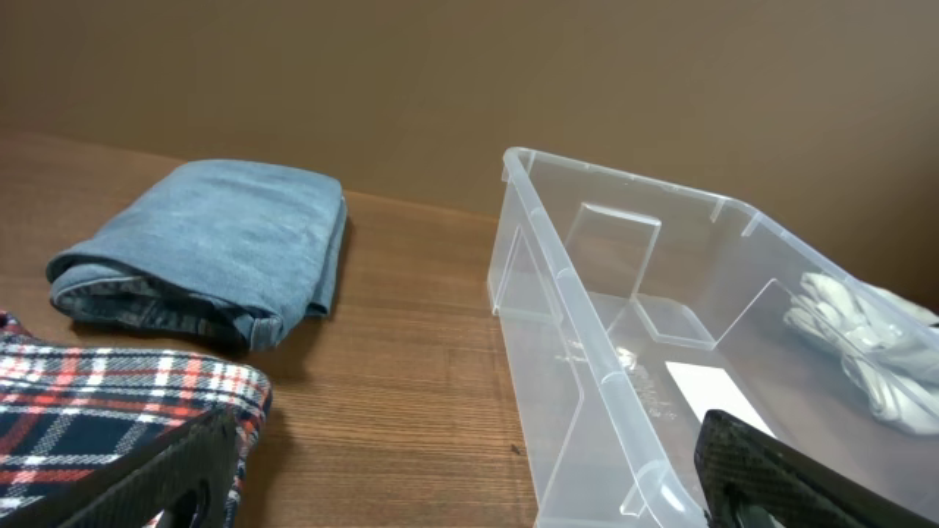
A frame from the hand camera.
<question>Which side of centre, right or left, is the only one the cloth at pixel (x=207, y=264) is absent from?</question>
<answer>right</answer>
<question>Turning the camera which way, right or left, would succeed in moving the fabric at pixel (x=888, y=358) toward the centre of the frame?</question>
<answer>right</answer>
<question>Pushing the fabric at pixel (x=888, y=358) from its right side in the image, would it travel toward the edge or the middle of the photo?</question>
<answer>the middle</answer>
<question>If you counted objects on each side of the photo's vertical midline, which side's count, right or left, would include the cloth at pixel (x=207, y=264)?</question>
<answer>left</answer>
